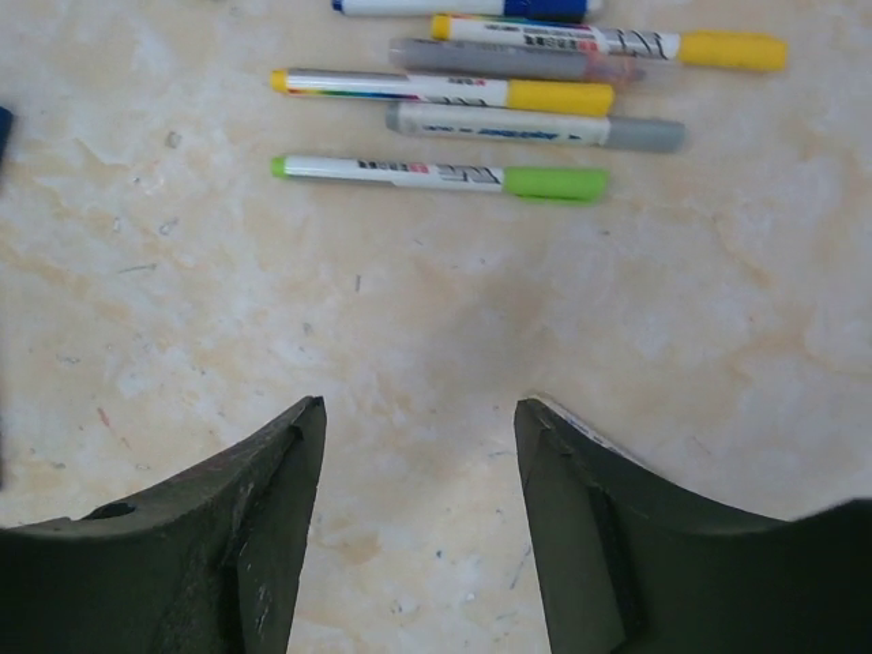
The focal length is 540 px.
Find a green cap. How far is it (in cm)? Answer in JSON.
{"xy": [555, 183], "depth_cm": 22.0}
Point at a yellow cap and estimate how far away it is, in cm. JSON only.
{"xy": [733, 51], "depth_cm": 21.1}
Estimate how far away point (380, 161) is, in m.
0.233
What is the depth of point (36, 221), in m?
0.246
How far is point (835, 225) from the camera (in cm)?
22.6
